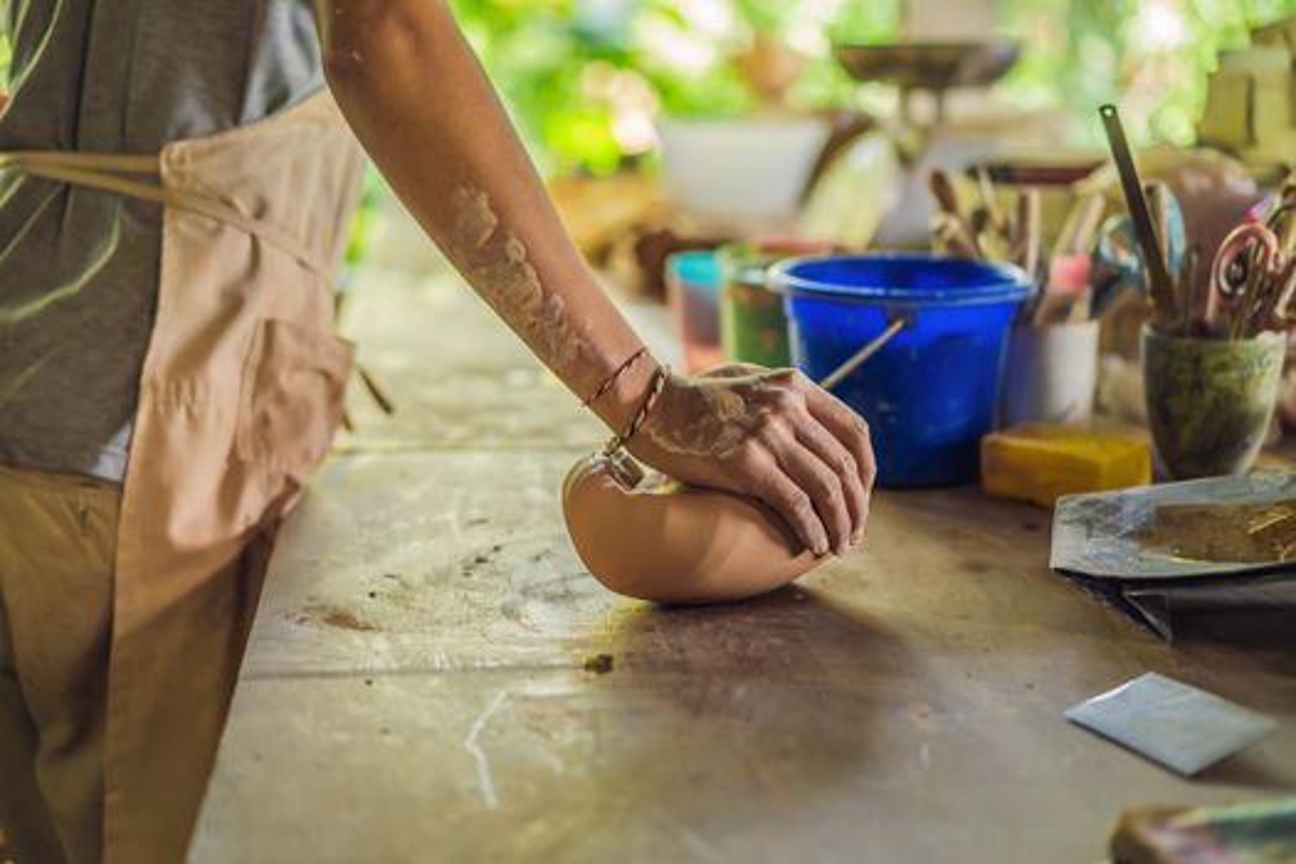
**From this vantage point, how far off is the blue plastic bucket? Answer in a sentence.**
The distance from the camera to the blue plastic bucket comes out to 1.87 metres.

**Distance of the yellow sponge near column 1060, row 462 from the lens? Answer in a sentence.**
The camera sees the yellow sponge near column 1060, row 462 at a depth of 1.85 metres.

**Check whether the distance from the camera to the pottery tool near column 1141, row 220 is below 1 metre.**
no

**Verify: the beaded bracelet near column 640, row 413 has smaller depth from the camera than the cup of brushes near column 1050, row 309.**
yes

